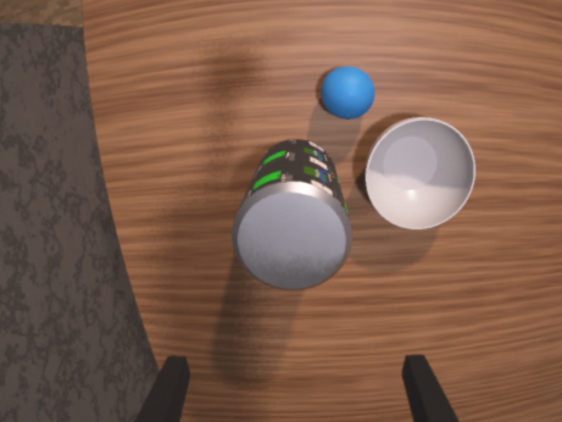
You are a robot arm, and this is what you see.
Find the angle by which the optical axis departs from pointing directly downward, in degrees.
22
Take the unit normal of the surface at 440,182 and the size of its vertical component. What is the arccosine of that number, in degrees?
44
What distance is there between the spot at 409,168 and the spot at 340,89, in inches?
3.8
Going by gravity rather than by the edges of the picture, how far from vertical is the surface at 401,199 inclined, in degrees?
45
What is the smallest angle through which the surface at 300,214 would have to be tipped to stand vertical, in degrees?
90
